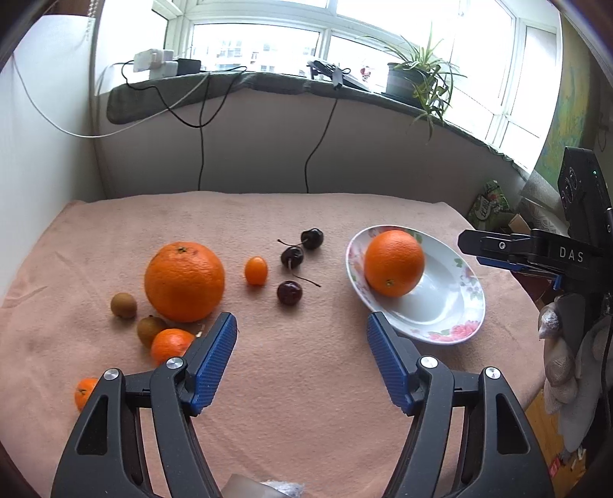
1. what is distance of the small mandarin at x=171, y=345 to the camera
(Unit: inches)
That's 5.3 in.
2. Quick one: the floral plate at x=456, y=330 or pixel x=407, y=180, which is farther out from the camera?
Pixel x=407, y=180 is further away.
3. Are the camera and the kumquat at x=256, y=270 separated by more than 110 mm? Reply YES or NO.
YES
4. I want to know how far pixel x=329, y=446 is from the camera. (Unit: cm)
That's 12.7 cm.
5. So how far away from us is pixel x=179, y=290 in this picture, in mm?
Depth: 160 mm.
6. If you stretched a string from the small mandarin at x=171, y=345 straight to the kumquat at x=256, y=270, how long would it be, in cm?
Just about 11.3 cm.
